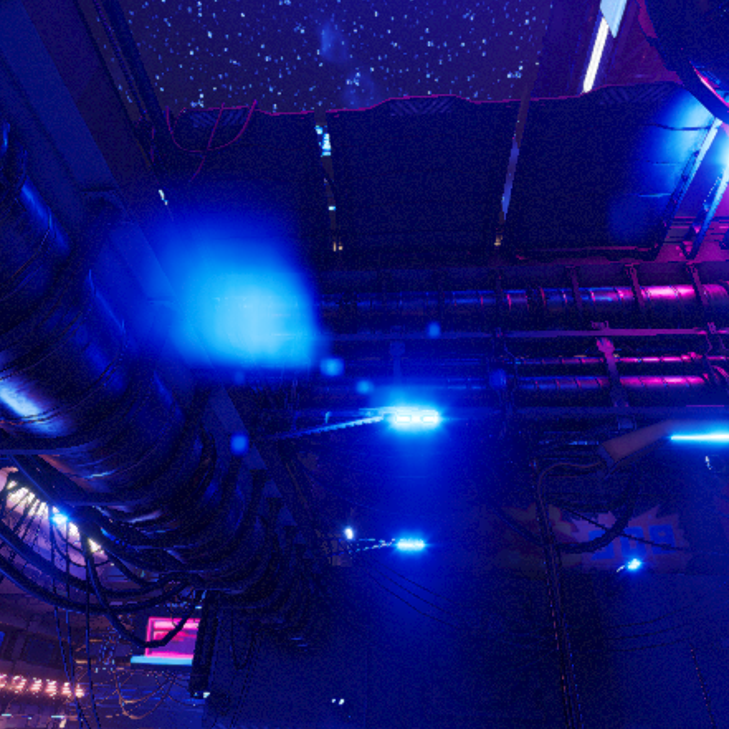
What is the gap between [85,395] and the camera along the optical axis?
17.1ft

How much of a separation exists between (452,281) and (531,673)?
48.2 feet

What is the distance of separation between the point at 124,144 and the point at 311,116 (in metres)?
7.42

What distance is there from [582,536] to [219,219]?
66.8 feet

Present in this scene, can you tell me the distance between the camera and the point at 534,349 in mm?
14539

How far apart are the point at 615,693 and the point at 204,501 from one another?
58.3 feet

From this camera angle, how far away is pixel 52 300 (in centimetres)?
432

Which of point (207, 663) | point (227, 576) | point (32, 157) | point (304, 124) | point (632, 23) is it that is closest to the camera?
point (32, 157)

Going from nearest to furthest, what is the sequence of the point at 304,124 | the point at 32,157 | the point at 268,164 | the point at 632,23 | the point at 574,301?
the point at 32,157
the point at 304,124
the point at 268,164
the point at 574,301
the point at 632,23

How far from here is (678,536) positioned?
23.6 meters

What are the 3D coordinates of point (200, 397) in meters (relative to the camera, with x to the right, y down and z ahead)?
(-2.29, 0.46, 7.31)

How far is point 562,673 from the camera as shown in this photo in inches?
156

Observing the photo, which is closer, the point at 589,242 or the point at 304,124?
the point at 304,124

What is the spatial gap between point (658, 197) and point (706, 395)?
4.91m

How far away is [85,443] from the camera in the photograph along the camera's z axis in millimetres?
5275

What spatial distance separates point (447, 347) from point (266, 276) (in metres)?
5.40

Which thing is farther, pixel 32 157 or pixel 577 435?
pixel 577 435

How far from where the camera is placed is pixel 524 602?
20580mm

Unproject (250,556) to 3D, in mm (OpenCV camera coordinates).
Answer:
(-2308, 3865, 10505)

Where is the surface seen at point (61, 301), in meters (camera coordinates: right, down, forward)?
(-2.52, -0.52, 4.35)

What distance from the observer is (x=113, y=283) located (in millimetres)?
6132

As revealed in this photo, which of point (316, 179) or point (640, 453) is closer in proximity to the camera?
point (640, 453)

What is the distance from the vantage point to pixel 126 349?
5.62 m
